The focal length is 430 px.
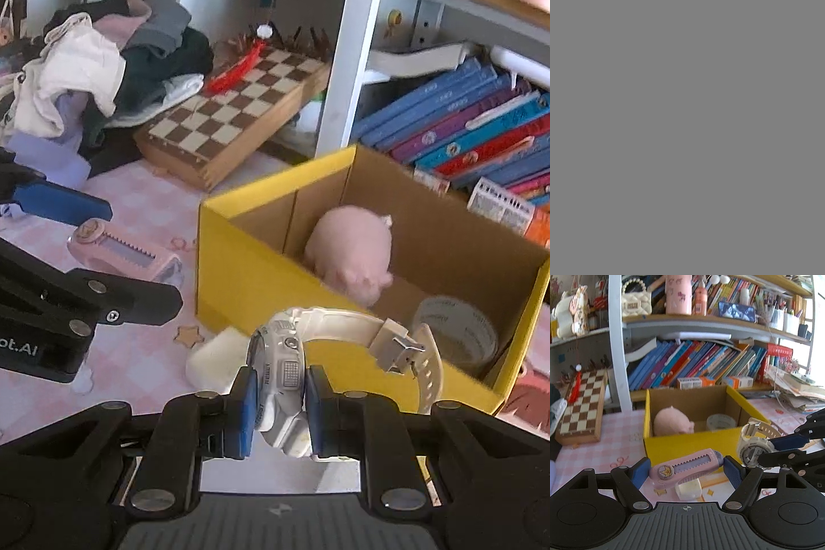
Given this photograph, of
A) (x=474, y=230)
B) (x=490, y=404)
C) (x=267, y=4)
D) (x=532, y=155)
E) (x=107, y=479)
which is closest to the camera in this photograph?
(x=107, y=479)

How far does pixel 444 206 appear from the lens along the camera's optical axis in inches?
15.29

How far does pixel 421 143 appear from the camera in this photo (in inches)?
22.57

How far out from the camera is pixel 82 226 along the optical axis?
0.197m

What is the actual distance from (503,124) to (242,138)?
1.147 ft

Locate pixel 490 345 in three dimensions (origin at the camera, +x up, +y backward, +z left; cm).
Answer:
(-6.3, -34.2, -19.1)

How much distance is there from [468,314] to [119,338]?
1.028 ft

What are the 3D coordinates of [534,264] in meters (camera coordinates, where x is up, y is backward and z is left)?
(0.009, -0.344, -0.242)

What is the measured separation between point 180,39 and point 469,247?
52.7 centimetres

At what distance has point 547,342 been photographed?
412 mm

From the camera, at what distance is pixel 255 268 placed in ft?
0.931

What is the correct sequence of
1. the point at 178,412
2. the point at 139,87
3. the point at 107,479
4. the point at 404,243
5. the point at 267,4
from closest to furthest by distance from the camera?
1. the point at 107,479
2. the point at 178,412
3. the point at 404,243
4. the point at 139,87
5. the point at 267,4

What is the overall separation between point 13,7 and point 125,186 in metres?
1.914

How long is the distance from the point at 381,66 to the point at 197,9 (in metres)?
0.441

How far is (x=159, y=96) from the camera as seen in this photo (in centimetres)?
57.8

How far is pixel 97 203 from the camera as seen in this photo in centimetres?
20.9

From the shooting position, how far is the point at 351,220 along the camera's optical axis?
397 mm

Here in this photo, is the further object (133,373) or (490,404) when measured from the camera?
(133,373)

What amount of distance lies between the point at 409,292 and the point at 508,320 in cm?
11.2

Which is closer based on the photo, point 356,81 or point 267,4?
point 356,81

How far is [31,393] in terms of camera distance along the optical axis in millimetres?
282

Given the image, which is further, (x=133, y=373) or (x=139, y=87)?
(x=139, y=87)

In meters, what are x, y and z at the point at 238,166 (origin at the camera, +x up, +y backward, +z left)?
(0.157, -0.600, 0.053)
